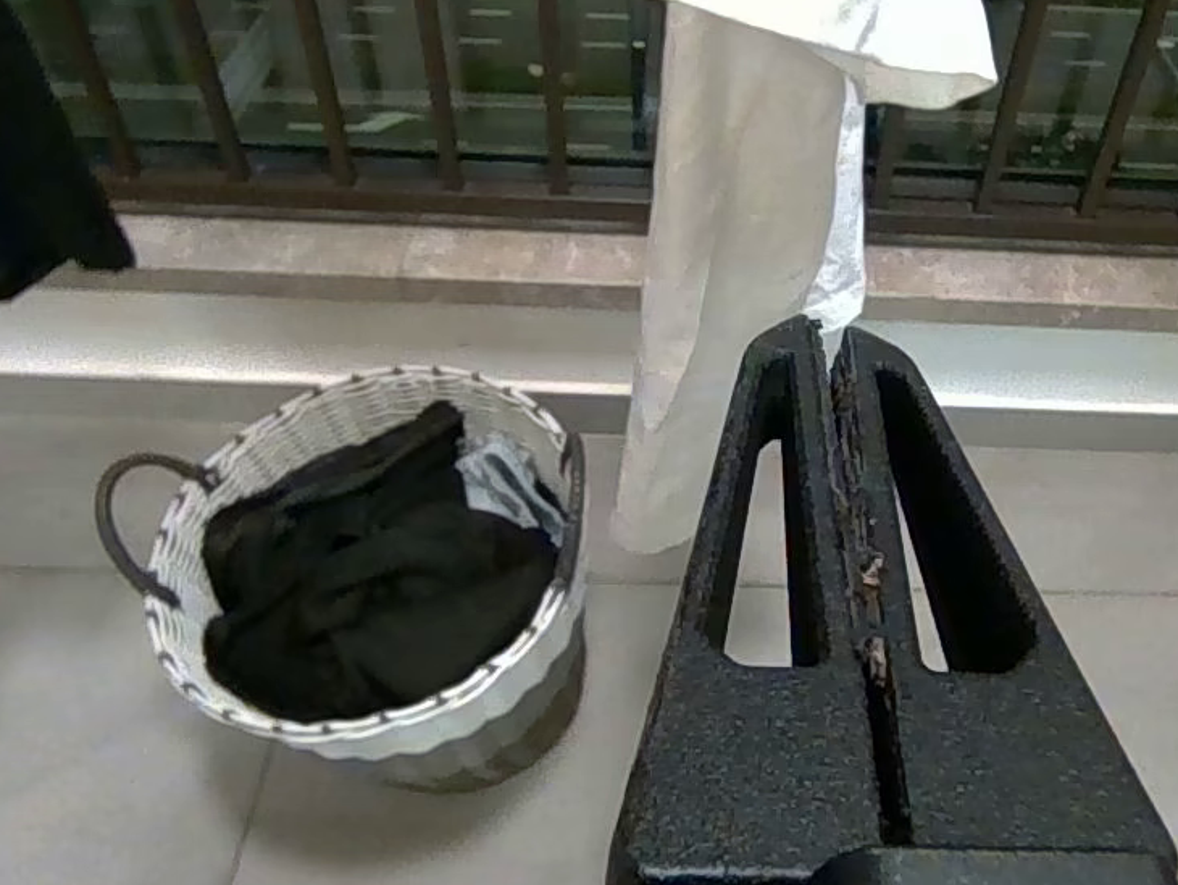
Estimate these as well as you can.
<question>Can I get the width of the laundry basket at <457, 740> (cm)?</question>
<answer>37.2 centimeters.</answer>
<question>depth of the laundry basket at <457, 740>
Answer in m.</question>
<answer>0.891 meters.</answer>
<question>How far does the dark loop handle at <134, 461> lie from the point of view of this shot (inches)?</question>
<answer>34.0 inches.</answer>
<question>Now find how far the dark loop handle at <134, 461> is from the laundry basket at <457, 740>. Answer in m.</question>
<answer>0.359 meters.</answer>
